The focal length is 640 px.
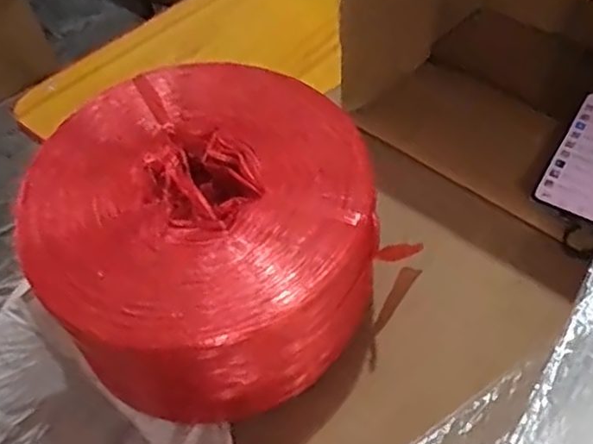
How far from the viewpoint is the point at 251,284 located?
43.0cm

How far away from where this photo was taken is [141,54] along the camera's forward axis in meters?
0.837

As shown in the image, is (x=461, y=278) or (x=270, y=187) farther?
(x=461, y=278)

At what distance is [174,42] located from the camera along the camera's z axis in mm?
842

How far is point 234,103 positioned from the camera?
0.547 meters

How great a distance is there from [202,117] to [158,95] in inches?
1.85

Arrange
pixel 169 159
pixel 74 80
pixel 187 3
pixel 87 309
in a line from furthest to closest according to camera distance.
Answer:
pixel 187 3 → pixel 74 80 → pixel 169 159 → pixel 87 309

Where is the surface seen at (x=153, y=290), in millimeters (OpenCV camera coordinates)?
(-92, 44, 424)

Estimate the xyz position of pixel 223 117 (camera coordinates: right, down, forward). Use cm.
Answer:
(-5.9, -8.7, 53.7)

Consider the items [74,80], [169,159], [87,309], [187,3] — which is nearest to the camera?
[87,309]

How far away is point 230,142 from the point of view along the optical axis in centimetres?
51.9

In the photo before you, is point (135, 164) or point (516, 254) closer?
point (135, 164)

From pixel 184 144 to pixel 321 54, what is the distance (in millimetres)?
332

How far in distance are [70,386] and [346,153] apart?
33.6 cm

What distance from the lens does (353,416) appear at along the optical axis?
0.499 metres

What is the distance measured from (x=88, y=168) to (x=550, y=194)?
40.6cm

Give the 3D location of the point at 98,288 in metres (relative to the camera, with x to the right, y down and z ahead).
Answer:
(-0.127, 0.043, 0.428)

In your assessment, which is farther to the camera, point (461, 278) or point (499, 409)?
point (461, 278)

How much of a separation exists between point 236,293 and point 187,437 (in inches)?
5.46

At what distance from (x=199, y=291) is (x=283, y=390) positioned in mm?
120

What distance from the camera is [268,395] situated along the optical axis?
49.0cm

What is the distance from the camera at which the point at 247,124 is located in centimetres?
53.5

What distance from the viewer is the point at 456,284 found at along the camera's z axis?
1.816 feet
